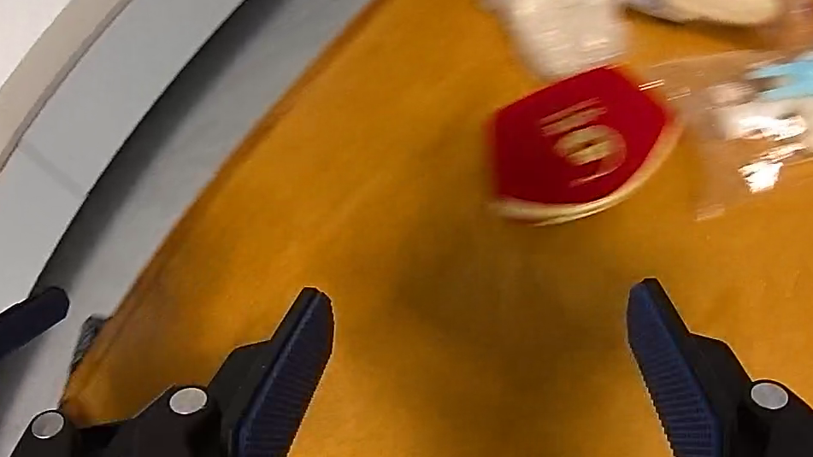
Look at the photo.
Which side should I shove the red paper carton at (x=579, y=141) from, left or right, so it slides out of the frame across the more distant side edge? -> Right
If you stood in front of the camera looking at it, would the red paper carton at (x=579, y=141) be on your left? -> Yes
